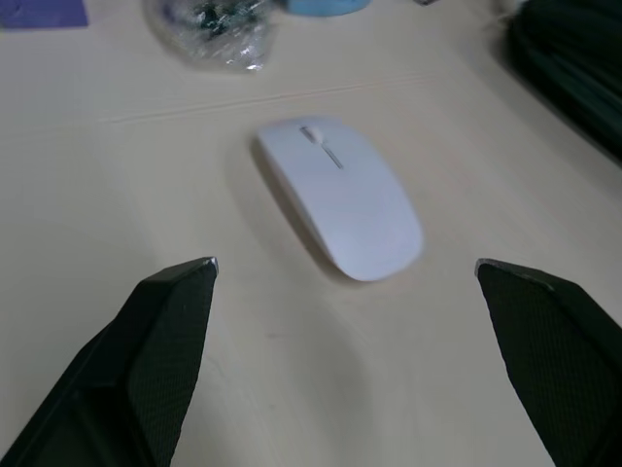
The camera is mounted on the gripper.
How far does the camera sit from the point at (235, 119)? Its depth is about 23.1 cm.
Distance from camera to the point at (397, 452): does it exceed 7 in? no
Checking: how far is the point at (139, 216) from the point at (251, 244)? roughly 5.4 cm
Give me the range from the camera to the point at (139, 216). The point at (139, 216) sits about 17.8 cm away.
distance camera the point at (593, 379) Somewhere near 6.1 cm.
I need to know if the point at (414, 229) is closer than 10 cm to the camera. no
